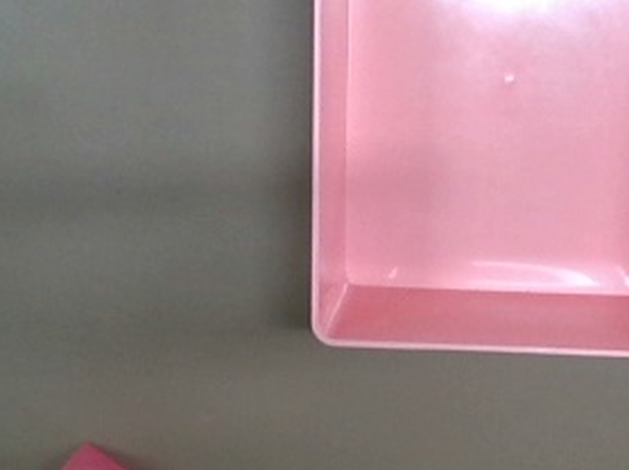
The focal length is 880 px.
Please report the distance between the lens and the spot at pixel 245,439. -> 67.7 centimeters
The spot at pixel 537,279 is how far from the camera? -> 61.7 centimeters
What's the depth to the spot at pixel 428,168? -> 61.1 centimeters
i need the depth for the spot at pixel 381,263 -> 63.1 centimeters
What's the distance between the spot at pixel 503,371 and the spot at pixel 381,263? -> 12.2 centimeters
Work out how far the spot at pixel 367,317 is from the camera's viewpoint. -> 58.4 centimeters
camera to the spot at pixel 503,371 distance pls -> 63.6 centimeters
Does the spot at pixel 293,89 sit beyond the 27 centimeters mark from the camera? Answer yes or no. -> yes
